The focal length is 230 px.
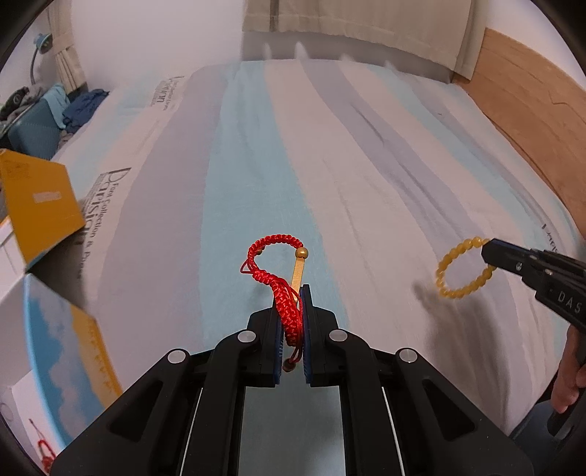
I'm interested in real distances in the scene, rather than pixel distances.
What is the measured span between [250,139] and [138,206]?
242 mm

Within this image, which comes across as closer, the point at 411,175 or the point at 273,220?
the point at 273,220

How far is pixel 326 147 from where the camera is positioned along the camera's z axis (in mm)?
397

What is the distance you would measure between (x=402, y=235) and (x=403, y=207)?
5.7 centimetres

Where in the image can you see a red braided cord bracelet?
[282, 271]

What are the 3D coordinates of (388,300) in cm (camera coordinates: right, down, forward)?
(10.5, 6.5, 22.3)

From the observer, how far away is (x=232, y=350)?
0.071m

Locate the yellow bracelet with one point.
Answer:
[459, 269]

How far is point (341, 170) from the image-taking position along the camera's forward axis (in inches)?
14.05

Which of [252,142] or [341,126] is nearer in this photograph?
[252,142]

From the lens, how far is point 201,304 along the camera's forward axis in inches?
8.33

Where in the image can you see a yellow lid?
(40,204)

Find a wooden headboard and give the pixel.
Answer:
(530, 106)

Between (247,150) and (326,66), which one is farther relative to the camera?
(326,66)

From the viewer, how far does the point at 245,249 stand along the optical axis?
0.833ft

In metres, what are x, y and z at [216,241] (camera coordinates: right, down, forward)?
(-0.089, 0.001, 0.259)

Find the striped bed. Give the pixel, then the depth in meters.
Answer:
(366, 164), 0.372 meters

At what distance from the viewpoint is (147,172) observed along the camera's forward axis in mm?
343

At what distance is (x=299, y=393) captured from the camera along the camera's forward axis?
0.169 meters

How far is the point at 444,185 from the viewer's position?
35.9 centimetres

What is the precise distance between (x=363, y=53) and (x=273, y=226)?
111.0 centimetres

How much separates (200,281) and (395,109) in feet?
2.355
